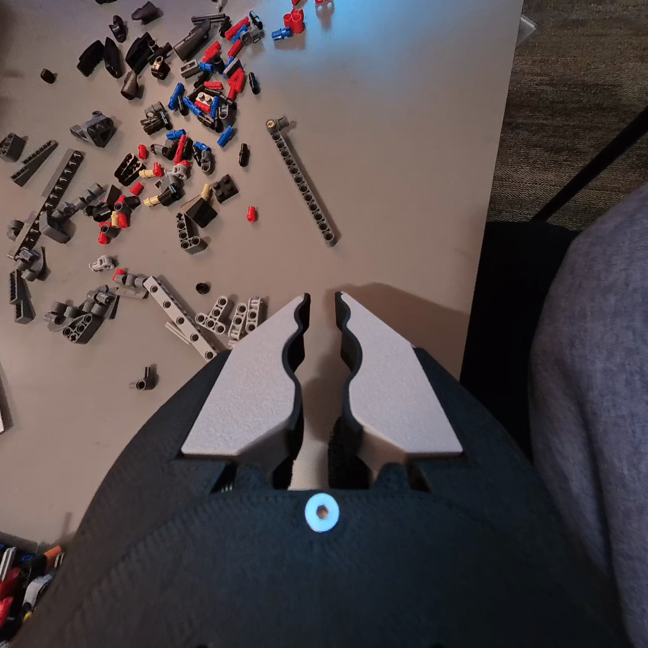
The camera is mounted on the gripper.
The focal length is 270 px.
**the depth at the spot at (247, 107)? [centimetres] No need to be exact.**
21 centimetres

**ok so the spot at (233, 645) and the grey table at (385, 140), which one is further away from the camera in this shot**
the grey table at (385, 140)

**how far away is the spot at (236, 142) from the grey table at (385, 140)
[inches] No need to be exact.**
4 inches

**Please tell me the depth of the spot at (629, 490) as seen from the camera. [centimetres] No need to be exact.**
11 centimetres

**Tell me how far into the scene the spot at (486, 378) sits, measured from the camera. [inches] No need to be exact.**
8 inches

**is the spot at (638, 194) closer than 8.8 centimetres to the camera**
no

